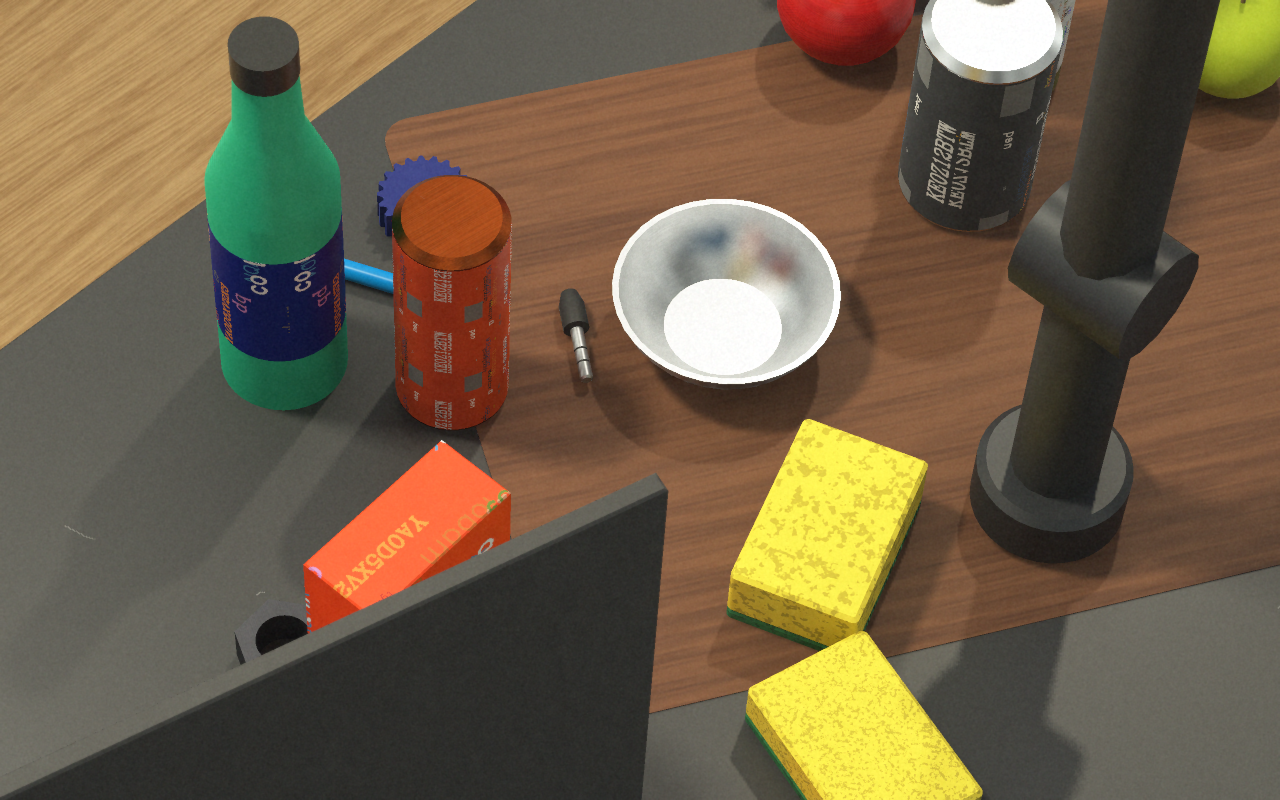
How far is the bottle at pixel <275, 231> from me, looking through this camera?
The camera's distance to the bottle at pixel <275, 231> comes out to 5.3 ft.
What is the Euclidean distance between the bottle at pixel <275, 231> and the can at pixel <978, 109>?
The distance separating the bottle at pixel <275, 231> and the can at pixel <978, 109> is roughly 1.1 ft.
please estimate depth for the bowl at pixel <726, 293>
In this image, the depth of the bowl at pixel <726, 293> is roughly 5.8 ft.
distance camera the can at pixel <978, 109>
Seen from the camera, the can at pixel <978, 109> lies at a depth of 5.6 ft.
